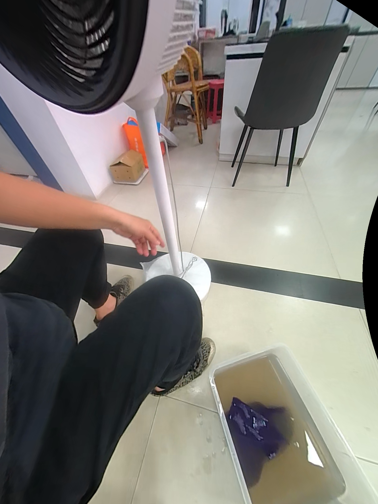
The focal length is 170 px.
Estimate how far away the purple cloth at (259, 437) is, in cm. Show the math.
Edge pixels: (251, 402), (251, 487)
Physical size ≈ 25.1 cm
Apparent size = 487 - 402 = 85 px
Distance = focal length · physical size / apparent size = 170 · 25.1 / 85 = 50.2 cm
